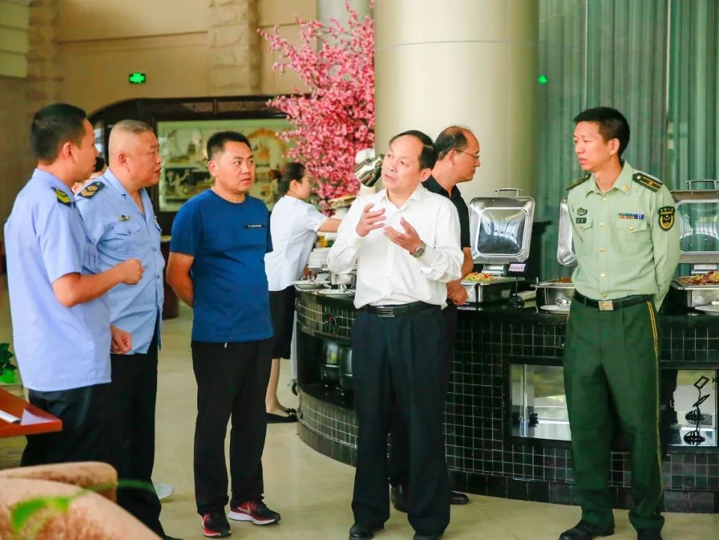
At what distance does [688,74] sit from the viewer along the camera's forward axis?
6823mm

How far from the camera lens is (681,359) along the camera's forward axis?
421 cm

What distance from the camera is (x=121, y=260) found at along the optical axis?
133 inches

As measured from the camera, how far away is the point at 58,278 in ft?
9.07

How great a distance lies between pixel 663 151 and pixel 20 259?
5161mm

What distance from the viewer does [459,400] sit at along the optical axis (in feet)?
14.9

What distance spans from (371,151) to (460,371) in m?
2.68

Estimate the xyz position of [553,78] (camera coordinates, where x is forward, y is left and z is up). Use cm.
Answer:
(723, -140, 138)

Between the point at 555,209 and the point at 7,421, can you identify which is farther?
the point at 555,209

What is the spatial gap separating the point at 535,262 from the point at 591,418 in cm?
218

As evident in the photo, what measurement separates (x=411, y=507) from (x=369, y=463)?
0.76 ft

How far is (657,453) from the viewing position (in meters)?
3.82

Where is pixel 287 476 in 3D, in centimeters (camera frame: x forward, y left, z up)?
(485, 35, -100)

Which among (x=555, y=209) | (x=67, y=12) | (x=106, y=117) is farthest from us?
(x=67, y=12)

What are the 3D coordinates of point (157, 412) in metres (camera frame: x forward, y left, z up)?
(6.37, 1.29, -0.91)

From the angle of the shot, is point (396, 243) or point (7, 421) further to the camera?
point (396, 243)

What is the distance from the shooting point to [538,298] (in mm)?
4522

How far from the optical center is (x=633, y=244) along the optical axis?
12.5 ft

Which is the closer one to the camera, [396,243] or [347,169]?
[396,243]

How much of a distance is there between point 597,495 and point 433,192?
1364mm

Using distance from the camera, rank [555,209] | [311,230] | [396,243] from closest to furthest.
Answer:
[396,243] < [311,230] < [555,209]

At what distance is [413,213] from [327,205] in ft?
14.3

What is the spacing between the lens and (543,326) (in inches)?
172
